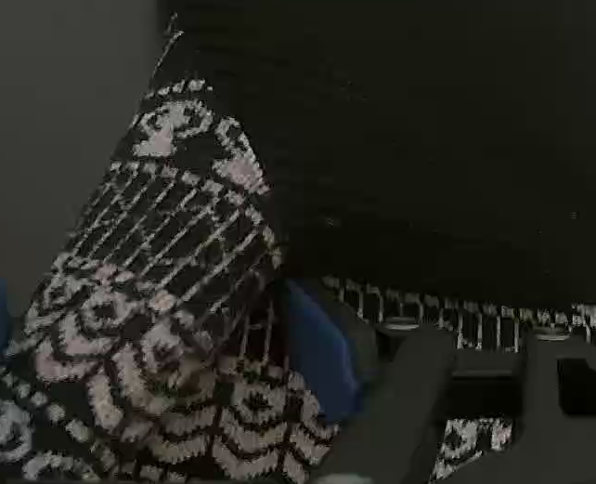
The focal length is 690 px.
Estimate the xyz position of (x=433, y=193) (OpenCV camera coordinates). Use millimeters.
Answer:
(34, -11, 170)

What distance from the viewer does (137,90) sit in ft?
0.60

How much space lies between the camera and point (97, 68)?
186 millimetres

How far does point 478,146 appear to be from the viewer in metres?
0.18

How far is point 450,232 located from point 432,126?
31mm

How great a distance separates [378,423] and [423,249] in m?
0.09

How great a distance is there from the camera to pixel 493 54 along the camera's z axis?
0.653 ft

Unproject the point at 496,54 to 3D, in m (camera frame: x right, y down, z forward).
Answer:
(0.062, -0.053, 0.199)

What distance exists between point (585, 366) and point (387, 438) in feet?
0.11

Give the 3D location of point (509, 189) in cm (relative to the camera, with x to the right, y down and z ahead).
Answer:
(5.5, -1.2, 17.6)

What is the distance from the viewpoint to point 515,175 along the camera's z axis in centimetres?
17.8

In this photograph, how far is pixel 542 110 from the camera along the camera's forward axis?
19.0 cm

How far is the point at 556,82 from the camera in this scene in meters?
0.20

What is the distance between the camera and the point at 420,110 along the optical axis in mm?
182

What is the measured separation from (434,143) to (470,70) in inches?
1.22

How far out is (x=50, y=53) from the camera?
187mm

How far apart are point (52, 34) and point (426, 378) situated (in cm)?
15.7
